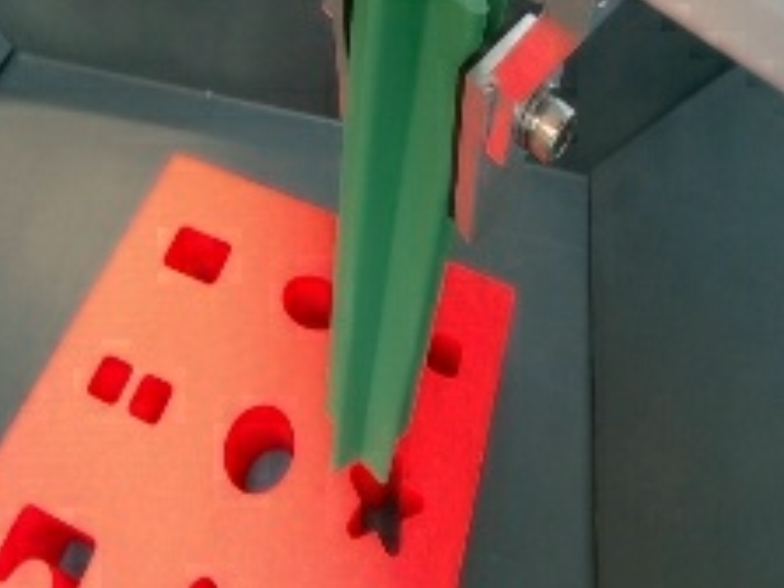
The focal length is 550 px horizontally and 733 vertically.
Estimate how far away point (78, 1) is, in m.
0.433
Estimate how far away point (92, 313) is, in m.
0.305
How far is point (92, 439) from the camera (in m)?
0.274
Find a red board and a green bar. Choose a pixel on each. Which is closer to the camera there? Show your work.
Red board: at (166, 516), depth ~ 26.0 cm
Green bar: at (425, 1), depth ~ 12.0 cm
Compare the depths: 12.0 < 26.0
Closer to the camera: green bar
